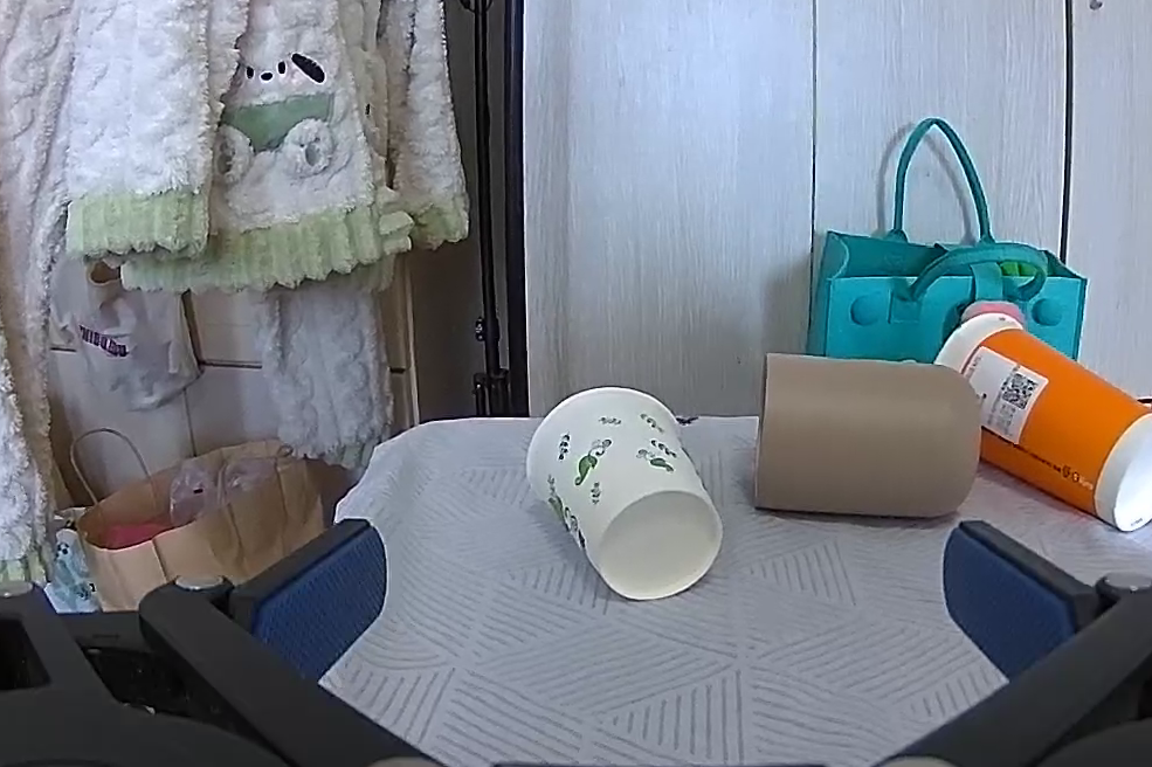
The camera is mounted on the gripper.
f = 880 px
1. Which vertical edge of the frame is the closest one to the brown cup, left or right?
Right.
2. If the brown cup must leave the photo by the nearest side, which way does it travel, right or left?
Right.
